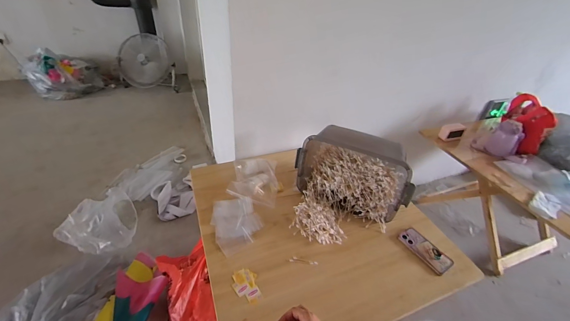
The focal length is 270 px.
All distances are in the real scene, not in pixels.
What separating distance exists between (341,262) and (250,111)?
2.209 feet

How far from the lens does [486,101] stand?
184.2 centimetres

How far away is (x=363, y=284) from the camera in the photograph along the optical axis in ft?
2.580

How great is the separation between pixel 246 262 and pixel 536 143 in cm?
172.8

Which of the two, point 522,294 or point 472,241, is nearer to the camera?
point 522,294

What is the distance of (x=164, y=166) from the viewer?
6.407ft

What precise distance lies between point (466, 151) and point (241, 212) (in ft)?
4.335

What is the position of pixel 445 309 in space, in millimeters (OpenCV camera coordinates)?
(742, 691, 1242)

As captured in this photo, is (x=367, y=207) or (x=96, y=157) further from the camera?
(x=96, y=157)

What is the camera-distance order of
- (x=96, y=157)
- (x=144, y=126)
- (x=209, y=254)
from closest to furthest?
1. (x=209, y=254)
2. (x=96, y=157)
3. (x=144, y=126)

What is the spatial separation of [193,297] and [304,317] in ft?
1.886

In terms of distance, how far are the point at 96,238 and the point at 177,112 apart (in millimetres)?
1489

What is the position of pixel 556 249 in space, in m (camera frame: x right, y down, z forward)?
(1.699, 0.557, 1.679)

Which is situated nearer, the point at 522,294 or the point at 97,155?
the point at 522,294

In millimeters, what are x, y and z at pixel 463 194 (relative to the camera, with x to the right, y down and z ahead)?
(1107, 210, 1664)

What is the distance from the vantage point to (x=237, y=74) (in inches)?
39.91

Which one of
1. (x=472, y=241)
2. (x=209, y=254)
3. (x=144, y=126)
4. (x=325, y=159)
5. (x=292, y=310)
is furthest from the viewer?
(x=144, y=126)

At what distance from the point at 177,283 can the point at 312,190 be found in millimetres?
601

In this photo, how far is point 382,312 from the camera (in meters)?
0.724

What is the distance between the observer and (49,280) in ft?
3.364

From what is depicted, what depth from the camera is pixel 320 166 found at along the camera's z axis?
107.8cm

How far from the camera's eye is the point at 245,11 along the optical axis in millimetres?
908

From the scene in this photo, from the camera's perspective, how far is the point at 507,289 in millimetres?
1457
